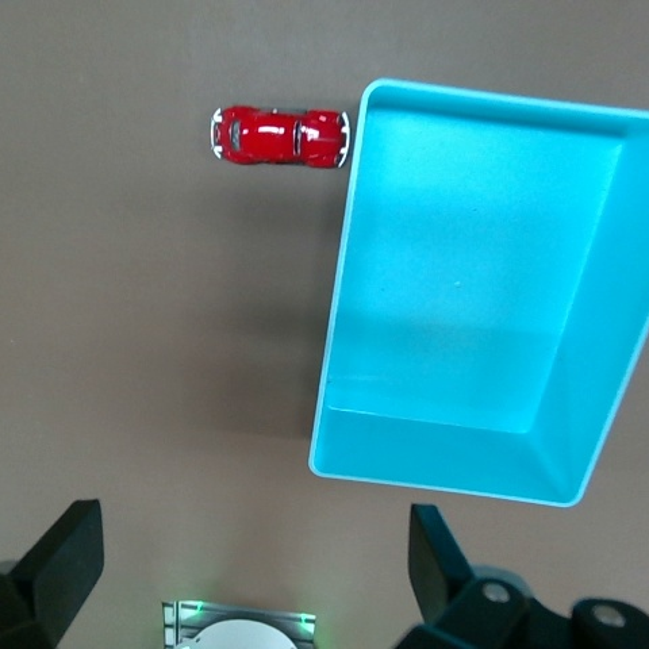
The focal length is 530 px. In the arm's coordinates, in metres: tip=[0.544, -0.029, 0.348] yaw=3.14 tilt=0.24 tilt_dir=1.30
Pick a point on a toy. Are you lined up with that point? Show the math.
Toy: pixel (280, 135)
Going straight down, the gripper lands at: (303, 263)
Gap right in the image ≈ -0.017 m
Gap up in the image ≈ 0.113 m
Image right, in the arm's axes = (cos(yaw), sin(yaw)) = (cos(3.14), sin(3.14)) = (-1.000, 0.002)
Image up, in the arm's axes = (-sin(yaw), cos(yaw)) = (-0.002, -1.000)
Move = gap right · image right + gap up · image up = -0.017 · (-1.000, 0.002) + 0.113 · (-0.002, -1.000) = (0.017, -0.113) m
Target = tip + move = (0.544, -0.029) + (0.017, -0.113) = (0.561, -0.142) m
Length of the move = √(0.017² + (-0.113)²) = 0.114 m
Lined up (within 0.02 m)? 0.114 ≥ 0.02, so no
